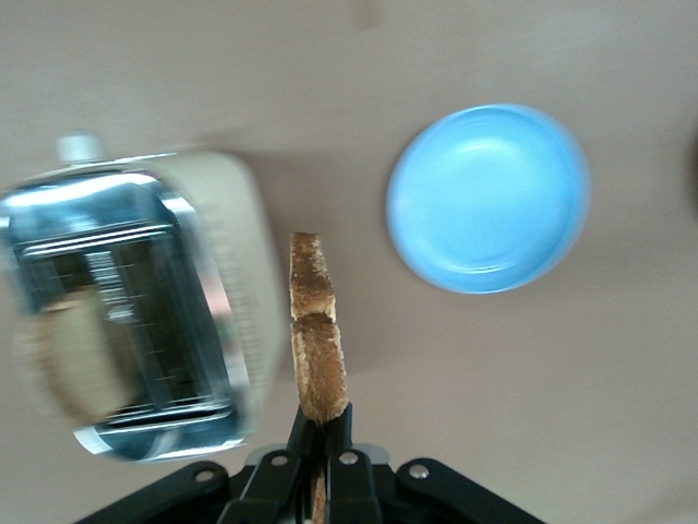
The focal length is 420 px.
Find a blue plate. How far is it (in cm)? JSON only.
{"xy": [488, 190], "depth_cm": 45.3}
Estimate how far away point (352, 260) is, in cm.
49.0
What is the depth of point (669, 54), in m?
0.42
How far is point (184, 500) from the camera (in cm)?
10.0
